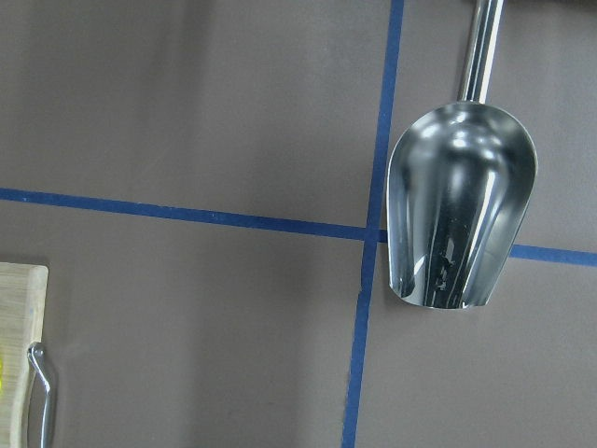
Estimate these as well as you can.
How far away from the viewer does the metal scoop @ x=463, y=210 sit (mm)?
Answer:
302 mm
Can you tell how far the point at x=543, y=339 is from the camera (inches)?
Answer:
12.7 in
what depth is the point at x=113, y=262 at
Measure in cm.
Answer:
35.3 cm
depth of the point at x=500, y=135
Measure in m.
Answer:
0.288 m
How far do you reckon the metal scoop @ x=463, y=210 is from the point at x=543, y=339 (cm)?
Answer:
11.9 cm
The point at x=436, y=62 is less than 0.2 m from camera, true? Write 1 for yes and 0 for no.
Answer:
0
